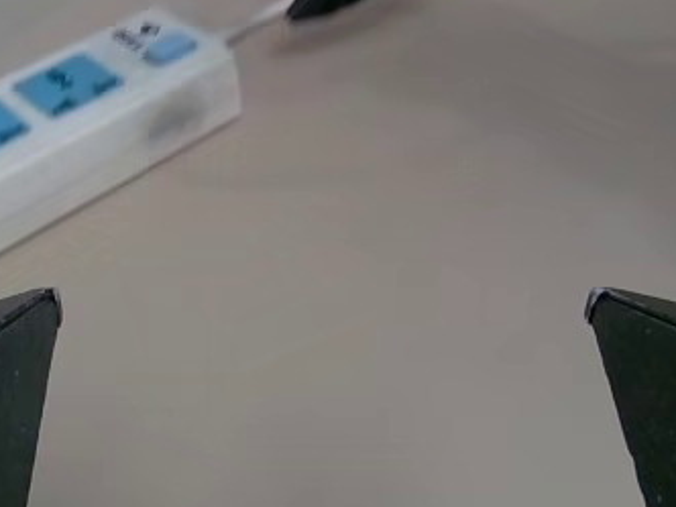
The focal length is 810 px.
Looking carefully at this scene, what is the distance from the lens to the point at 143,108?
30.8 cm

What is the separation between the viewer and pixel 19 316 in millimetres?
86

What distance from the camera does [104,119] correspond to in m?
0.296

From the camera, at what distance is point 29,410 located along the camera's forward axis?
0.288 feet

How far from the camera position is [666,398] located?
0.294 feet

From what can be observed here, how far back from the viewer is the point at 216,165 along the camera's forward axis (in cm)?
32.5

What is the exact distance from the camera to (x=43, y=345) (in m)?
0.095

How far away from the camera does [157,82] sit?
31.2 cm
